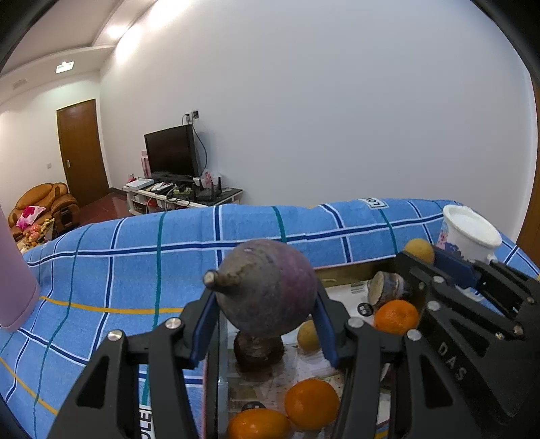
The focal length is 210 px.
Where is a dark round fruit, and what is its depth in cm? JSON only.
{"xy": [263, 284], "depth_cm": 8.1}
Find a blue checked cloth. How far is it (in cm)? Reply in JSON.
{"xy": [102, 272], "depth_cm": 21.4}
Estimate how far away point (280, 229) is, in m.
0.25
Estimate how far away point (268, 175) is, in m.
1.38
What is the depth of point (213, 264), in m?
0.23
